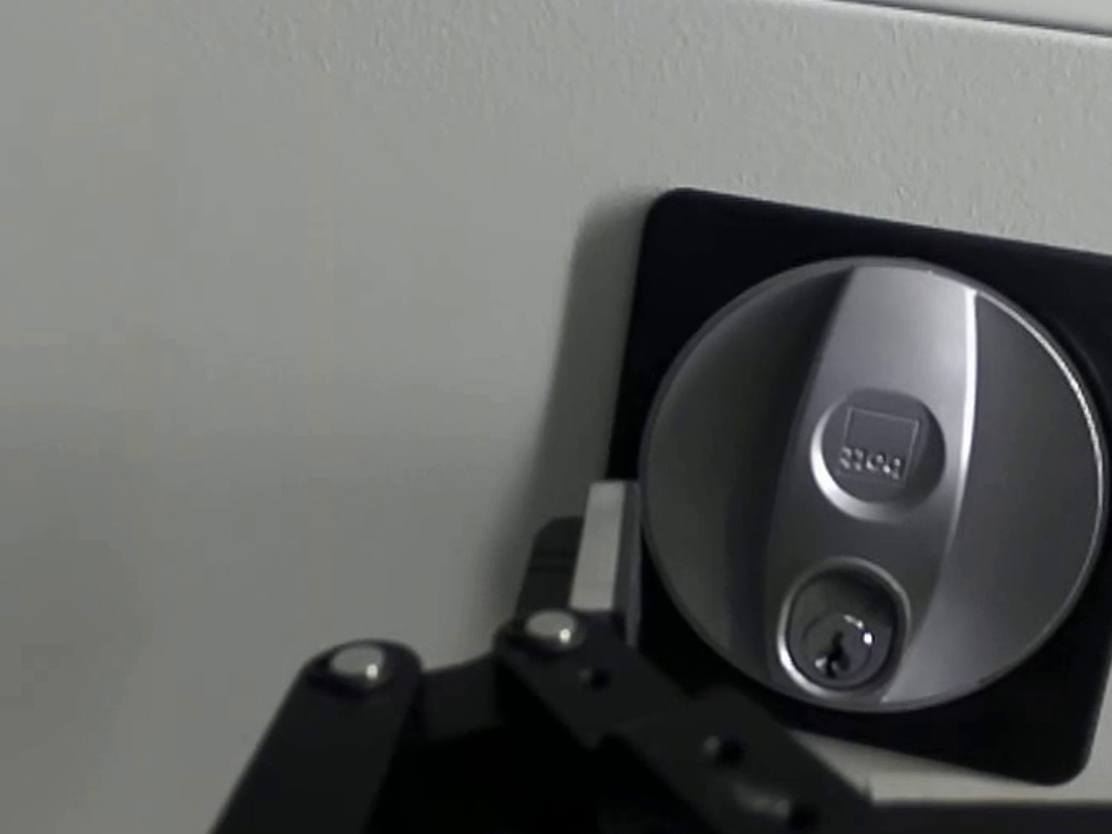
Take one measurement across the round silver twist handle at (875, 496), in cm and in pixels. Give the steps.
Real size ≈ 7.2 cm
Endpoints: (875, 259), (875, 711)
Size in the image = 711 − 259 = 452 px
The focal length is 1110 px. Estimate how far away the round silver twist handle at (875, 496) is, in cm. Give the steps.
Depth = focal length × real size ÷ size in the image = 1110 × 7.2 ÷ 452 = 17.7 cm
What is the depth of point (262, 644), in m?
0.21
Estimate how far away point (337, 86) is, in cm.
19.1
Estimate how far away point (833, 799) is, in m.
0.09
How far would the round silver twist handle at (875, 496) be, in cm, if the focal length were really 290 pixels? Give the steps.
Depth = focal length × real size ÷ size in the image = 290 × 7.2 ÷ 452 = 4.6 cm
